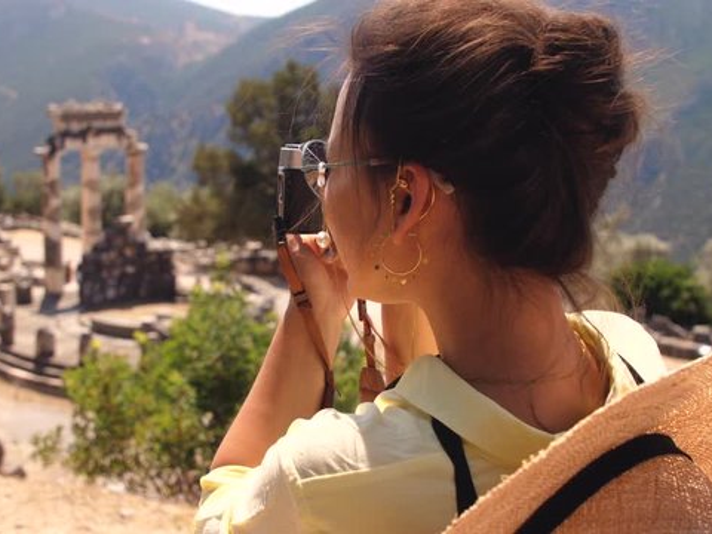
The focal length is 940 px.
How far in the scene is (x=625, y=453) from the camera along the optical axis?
4.07 feet

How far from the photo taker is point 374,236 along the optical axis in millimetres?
1443

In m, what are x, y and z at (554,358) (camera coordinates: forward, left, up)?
(1.47, -0.31, -0.14)

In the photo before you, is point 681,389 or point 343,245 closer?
point 681,389

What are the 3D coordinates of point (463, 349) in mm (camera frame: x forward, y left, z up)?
(1449, -165, -127)

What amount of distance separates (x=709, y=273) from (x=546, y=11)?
30.6 m

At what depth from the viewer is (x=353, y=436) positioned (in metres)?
1.23

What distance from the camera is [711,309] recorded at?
21.9 meters

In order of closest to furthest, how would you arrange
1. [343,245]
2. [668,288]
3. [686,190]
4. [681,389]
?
[681,389] < [343,245] < [668,288] < [686,190]

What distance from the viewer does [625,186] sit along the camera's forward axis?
1676mm

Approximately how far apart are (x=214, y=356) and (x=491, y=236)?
6572 mm

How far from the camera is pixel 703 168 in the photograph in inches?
1991

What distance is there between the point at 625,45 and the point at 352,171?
0.49 meters

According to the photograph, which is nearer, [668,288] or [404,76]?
[404,76]

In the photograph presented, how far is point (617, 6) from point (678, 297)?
833 inches

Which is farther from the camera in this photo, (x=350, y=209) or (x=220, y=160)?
(x=220, y=160)

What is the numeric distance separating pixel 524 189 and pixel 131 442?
7.44 metres

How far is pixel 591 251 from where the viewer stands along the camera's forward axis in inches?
57.2

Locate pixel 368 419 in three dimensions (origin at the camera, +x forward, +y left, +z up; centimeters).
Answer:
(125, -2, -20)

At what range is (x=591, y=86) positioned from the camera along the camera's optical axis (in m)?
1.39

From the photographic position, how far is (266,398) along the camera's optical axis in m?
1.66

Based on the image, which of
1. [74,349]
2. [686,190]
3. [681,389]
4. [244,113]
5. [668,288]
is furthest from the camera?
[686,190]

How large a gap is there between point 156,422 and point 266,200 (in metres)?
22.1
